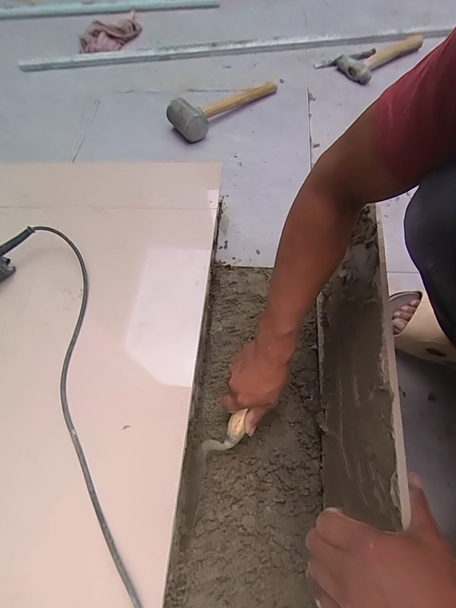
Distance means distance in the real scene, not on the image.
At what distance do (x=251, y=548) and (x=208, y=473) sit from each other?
0.361 feet

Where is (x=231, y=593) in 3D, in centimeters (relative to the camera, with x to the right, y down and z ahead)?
(0.5, 37.8, 42.7)

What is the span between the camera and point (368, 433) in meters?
0.36

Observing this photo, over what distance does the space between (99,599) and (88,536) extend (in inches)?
2.41

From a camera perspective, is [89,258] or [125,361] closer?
[125,361]

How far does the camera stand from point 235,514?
0.47 m

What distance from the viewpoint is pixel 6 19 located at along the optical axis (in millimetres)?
776

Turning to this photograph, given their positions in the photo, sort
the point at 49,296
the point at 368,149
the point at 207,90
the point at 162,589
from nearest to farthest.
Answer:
the point at 368,149 → the point at 162,589 → the point at 49,296 → the point at 207,90

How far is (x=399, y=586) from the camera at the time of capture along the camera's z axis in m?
0.24

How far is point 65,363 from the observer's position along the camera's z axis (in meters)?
0.47

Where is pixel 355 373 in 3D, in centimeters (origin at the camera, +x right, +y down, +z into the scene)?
(16.4, 9.0, 42.3)

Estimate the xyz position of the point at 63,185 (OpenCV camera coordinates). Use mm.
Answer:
(-299, -215, 595)

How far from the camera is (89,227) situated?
0.59m

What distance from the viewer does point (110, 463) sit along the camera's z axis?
1.352ft

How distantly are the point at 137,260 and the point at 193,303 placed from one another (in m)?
0.12

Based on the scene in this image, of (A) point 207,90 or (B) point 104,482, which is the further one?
(A) point 207,90

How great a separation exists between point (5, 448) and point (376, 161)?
552 millimetres

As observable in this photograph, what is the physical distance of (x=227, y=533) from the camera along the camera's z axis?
455 mm

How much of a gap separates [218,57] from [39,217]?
726 mm

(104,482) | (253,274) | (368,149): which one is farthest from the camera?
(253,274)

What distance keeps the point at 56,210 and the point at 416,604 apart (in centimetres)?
70.1

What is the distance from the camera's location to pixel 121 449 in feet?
1.39
